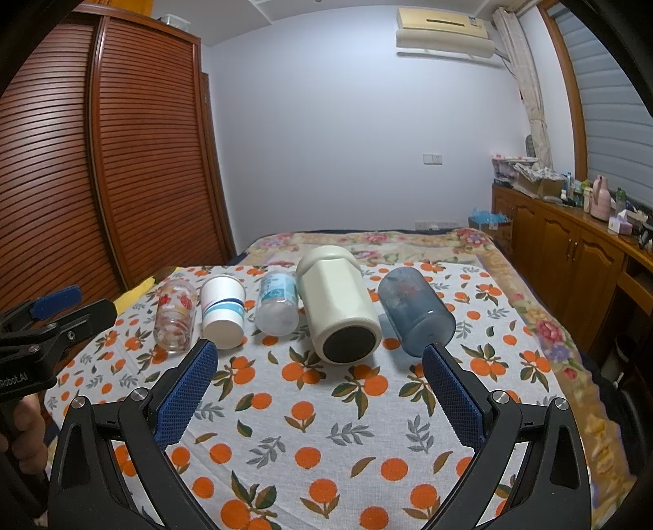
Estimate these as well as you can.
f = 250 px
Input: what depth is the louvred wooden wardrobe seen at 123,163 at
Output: Roughly 0.7 metres from the viewpoint.
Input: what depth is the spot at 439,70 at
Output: Roughly 1.5 metres from the viewpoint.
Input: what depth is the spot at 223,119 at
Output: Roughly 2.0 metres from the viewpoint.
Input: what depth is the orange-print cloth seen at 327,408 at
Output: Roughly 0.2 metres from the viewpoint.
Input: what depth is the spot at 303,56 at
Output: Roughly 1.6 metres from the viewpoint.
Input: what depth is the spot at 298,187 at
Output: Roughly 2.2 metres from the viewpoint.
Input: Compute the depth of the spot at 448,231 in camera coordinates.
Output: The camera is 1.3 metres from the spot at 448,231.
